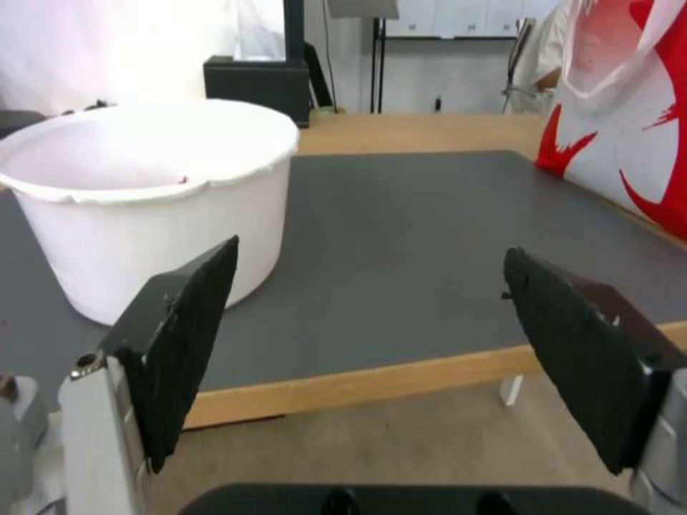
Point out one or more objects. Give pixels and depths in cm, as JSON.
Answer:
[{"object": "bowl", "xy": [149, 207], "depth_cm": 21.4}]

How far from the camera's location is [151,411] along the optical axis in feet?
0.26

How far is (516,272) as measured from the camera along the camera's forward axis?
11.7cm

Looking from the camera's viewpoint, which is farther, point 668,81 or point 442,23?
point 442,23

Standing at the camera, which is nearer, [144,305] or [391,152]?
[144,305]

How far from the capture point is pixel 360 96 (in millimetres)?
3118

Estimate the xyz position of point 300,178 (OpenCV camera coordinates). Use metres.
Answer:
(-0.060, -0.090, 0.506)

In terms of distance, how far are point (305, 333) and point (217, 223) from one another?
92 millimetres

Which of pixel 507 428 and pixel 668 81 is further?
pixel 507 428

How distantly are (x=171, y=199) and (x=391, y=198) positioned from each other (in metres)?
0.30

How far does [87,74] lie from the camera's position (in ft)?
2.37

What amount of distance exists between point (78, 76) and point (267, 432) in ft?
2.90

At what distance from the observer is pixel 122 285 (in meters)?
0.24

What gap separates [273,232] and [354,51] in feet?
9.77

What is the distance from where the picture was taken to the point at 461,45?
125.63 inches

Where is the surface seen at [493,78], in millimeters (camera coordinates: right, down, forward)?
(1465, -1335, 3360)

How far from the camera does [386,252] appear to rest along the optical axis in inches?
14.47

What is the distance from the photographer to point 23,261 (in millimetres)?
327
